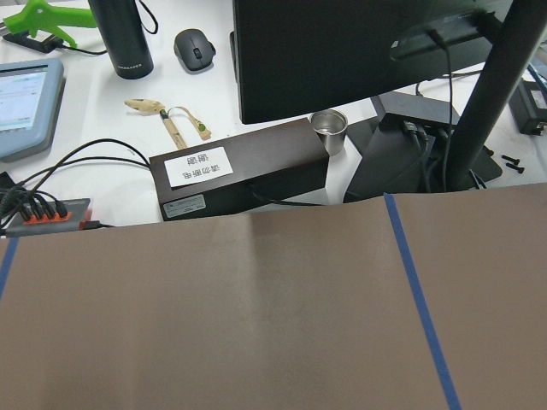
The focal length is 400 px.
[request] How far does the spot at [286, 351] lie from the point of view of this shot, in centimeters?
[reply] That's 34.5 centimeters.
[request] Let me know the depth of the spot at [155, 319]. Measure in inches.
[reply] It's about 14.3 inches away.
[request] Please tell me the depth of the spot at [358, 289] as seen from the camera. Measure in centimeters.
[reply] Roughly 37.7 centimeters.
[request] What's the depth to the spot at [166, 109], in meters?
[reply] It's roughly 0.674 meters from the lens.
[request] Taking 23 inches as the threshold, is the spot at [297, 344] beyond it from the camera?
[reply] No.
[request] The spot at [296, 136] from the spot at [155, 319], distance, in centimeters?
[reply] Close to 30.2 centimeters.
